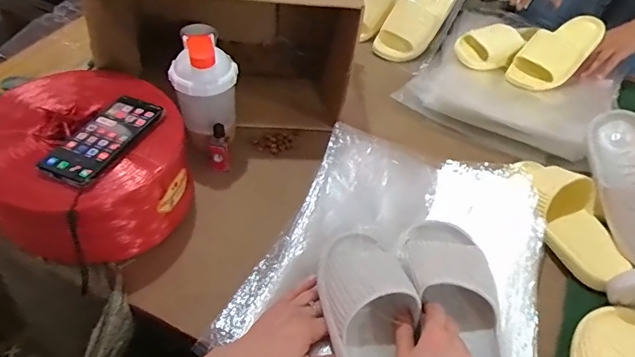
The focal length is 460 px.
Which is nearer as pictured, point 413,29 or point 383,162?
point 383,162

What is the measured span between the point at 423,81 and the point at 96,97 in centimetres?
60.2

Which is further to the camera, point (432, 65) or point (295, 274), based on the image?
point (432, 65)

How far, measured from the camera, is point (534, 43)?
37.91 inches

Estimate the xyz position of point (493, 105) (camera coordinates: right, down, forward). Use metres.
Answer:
(0.345, -0.144, 0.894)

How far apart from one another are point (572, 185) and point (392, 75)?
419 millimetres

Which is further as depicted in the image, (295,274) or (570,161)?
(570,161)

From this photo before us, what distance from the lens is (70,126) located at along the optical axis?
24.91 inches

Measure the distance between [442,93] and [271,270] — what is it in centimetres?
50.1

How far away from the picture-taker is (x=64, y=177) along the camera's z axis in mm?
544

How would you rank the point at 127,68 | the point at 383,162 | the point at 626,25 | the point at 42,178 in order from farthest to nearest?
the point at 626,25
the point at 127,68
the point at 383,162
the point at 42,178

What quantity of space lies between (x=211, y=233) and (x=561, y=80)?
2.466ft

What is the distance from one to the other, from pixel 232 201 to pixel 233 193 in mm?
15

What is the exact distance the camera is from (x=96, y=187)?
54.1 cm

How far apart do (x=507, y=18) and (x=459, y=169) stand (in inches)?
25.24

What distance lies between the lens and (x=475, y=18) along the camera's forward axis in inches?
44.07

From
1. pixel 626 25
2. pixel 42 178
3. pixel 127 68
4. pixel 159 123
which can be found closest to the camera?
pixel 42 178

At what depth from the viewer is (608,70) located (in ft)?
3.224

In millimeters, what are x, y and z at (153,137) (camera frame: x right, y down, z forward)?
(-221, -55, 611)

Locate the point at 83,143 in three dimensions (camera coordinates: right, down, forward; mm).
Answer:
(-296, -44, 576)

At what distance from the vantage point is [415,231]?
0.638m

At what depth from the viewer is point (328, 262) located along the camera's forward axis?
0.574 m

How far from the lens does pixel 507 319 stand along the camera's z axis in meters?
0.563
